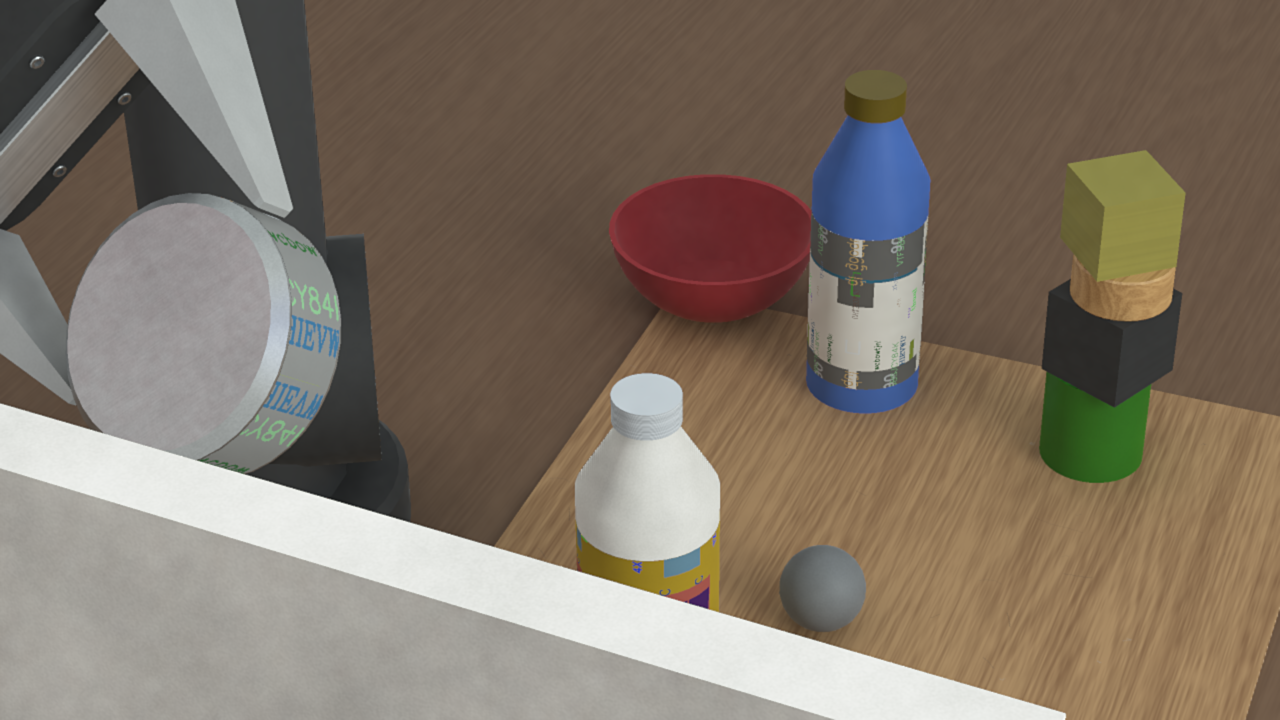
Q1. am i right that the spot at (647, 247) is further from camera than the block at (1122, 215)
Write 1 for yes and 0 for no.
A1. 1

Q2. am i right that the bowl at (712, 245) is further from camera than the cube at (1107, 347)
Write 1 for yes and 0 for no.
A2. 1

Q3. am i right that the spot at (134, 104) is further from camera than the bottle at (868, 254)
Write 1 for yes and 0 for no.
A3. 0

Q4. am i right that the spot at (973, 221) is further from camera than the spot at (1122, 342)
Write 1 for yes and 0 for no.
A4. 1

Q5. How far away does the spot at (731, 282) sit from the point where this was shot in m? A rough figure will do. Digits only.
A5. 1.4

